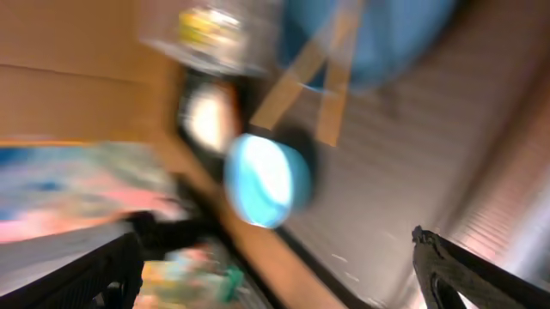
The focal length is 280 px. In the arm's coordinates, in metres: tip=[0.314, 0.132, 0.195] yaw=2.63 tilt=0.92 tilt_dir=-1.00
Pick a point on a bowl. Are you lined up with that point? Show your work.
Bowl: pixel (266, 180)
Spot straight below the gripper: (461, 189)
Offset right in the image ≈ -0.259 m
Offset up in the image ≈ -0.024 m (measured parallel to the ground, though from here the point appears above the landing spot)
Image right, in the arm's axes = (cos(yaw), sin(yaw)) = (cos(2.63), sin(2.63)) = (-0.872, 0.490)
Image up, in the arm's axes = (-sin(yaw), cos(yaw)) = (-0.490, -0.872)
Move = offset right * image right + offset up * image up = -0.259 * (-0.872, 0.490) + (-0.024) * (-0.490, -0.872) = (0.238, -0.106) m
Goal = tip + move = (0.314, 0.132) + (0.238, -0.106) = (0.552, 0.026) m
Length of the move = sqrt(0.238^2 + (-0.106)^2) = 0.261 m
Lined up (within 0.02 m)? 0.261 >= 0.02, so no
